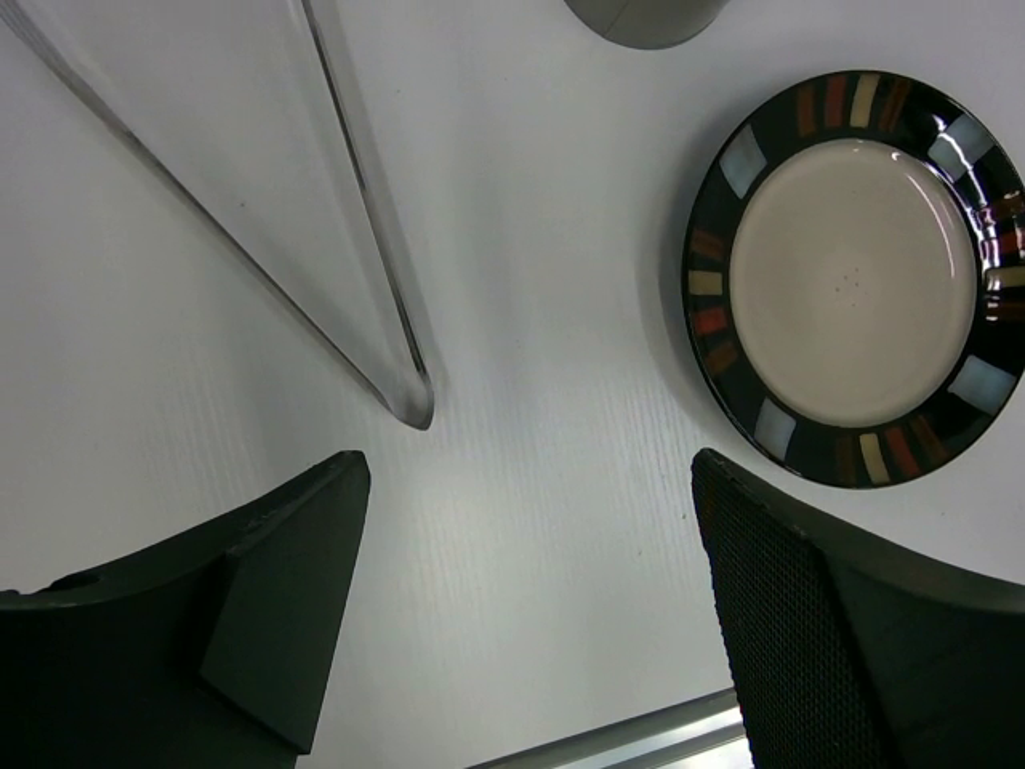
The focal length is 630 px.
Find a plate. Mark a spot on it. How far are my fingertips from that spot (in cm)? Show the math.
Where the fingertips would meet: at (524, 466), depth ≈ 14.9 cm
Plate: at (856, 244), depth ≈ 34.8 cm
Ahead = object depth - fingertip depth = 34.8 - 14.9 = 19.9 cm
Right of the fingertips ≈ 18.7 cm
Down from the fingertips ≈ -9.8 cm
Straight-line distance = sqrt(ahead^2 + right^2 + down^2) = sqrt(19.9^2 + 18.7^2 + (-9.8)^2) = 29.0 cm
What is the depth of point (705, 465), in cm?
14.1
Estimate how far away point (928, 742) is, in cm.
6.5
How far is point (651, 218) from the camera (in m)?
0.33
